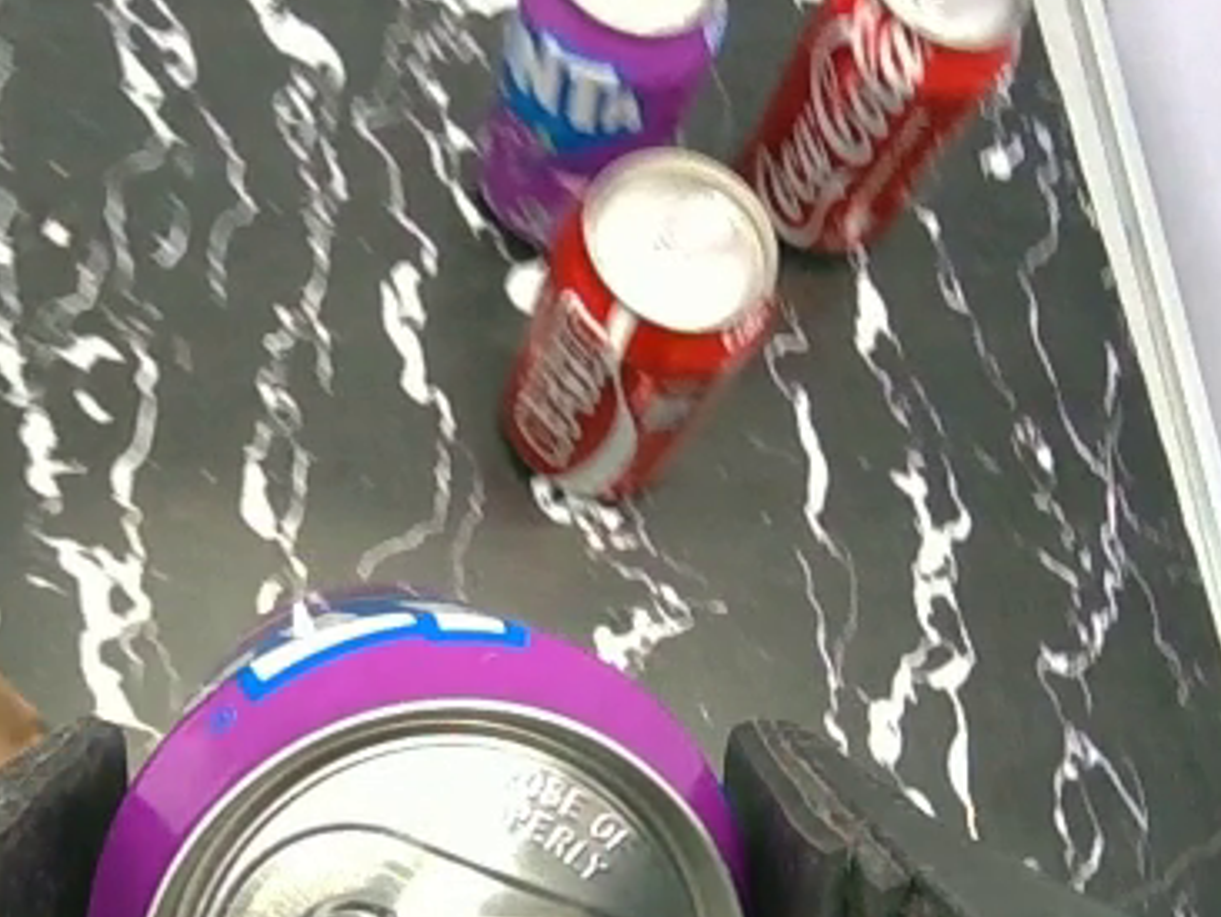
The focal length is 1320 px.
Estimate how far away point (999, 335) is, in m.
0.506
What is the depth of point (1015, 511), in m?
0.483
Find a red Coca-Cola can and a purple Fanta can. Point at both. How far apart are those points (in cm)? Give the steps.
Red Coca-Cola can: at (915, 28), depth ≈ 39.7 cm
Purple Fanta can: at (612, 38), depth ≈ 38.2 cm
Gap across the image ≈ 9.4 cm
Depth gap = 39.7 - 38.2 = 1.5 cm
Total distance = √(gap across the image² + depth gap²) = √(9.4² + 1.5²) = 9.5 cm
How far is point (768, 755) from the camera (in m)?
0.136
